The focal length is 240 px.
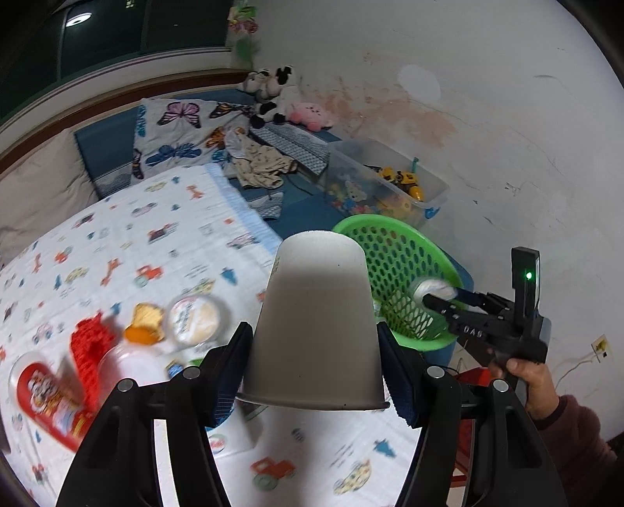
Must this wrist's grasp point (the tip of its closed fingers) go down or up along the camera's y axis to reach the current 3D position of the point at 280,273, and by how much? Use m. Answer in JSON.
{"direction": "up", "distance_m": 0.031}

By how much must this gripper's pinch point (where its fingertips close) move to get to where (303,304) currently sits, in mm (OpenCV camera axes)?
(-3, -18, -29)

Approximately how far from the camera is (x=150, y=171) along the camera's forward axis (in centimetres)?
81.7

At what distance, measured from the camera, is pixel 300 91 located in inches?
41.47

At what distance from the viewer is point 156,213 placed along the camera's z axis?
0.357 meters

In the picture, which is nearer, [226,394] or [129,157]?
[226,394]

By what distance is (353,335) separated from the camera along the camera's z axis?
0.310 feet

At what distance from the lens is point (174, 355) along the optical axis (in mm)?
187

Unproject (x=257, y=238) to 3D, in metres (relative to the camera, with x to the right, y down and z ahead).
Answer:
(-0.082, -0.042, 0.361)

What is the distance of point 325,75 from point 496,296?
4.026 ft

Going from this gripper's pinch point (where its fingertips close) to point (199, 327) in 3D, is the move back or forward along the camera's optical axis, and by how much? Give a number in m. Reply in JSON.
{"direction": "forward", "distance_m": 0.094}

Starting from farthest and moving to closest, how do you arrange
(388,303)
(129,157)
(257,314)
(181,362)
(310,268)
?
(129,157)
(388,303)
(257,314)
(181,362)
(310,268)

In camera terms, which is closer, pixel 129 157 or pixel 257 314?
pixel 257 314

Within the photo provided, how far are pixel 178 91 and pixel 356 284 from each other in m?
1.536

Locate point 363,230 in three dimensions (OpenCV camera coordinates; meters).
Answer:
(0.100, -0.067, 0.448)

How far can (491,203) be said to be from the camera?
709mm

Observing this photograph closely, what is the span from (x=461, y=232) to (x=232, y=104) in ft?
4.105

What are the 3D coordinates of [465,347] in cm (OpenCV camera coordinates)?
(82.5, 44.0, 104.0)

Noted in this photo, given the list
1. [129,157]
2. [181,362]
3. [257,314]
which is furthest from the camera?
[129,157]

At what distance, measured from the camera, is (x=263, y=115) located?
1.066 metres

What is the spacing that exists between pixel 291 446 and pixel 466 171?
38.77 inches

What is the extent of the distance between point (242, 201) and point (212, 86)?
4.056ft

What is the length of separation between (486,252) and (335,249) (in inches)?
38.64

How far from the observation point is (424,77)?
2.112ft

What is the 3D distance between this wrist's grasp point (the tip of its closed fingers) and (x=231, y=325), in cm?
16.6

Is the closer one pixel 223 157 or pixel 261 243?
pixel 261 243

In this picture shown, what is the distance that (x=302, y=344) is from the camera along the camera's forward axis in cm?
8.9
